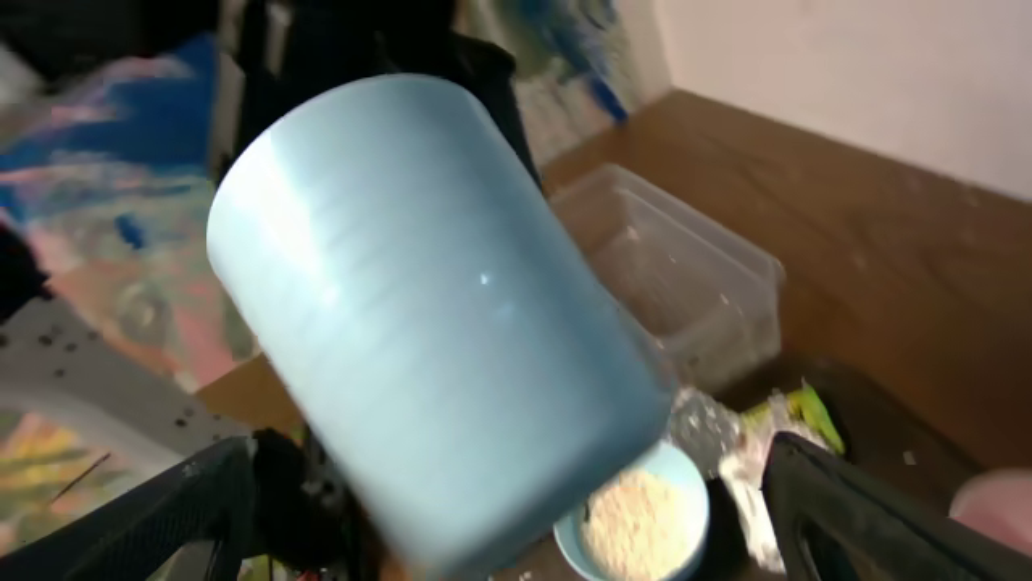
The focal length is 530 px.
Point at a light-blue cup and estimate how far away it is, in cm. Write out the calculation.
Position in the image: (478, 386)
Endpoints: (289, 113), (564, 509)
Span in pixels = √((564 − 289)² + (509 − 113)²) = 482 px
Physical span ≈ 8.4 cm
Distance from the camera = focal length × physical span / span in pixels = 530 × 8.4 / 482 = 9.2 cm
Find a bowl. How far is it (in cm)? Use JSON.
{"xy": [665, 460], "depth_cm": 41.6}
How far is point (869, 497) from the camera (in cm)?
6.9
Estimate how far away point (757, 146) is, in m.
0.750
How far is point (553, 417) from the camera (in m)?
0.087
